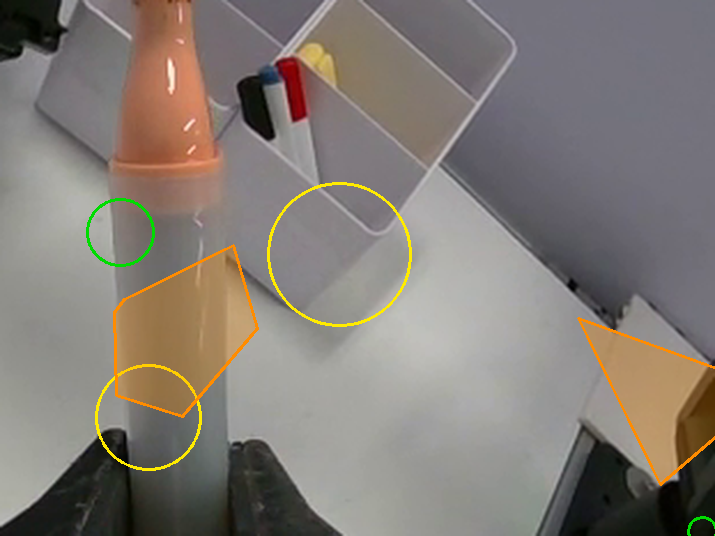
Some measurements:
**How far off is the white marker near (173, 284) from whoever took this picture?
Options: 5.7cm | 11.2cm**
11.2cm

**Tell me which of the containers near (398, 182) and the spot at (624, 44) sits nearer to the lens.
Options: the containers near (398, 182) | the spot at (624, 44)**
the containers near (398, 182)

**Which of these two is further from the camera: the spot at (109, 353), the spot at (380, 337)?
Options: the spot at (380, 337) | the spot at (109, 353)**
the spot at (380, 337)

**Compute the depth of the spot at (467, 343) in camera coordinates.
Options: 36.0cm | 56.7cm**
56.7cm

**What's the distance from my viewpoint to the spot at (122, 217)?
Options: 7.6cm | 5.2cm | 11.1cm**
11.1cm

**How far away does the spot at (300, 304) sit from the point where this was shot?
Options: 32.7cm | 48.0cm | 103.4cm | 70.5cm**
48.0cm

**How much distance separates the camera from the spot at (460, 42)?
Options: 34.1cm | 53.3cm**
53.3cm

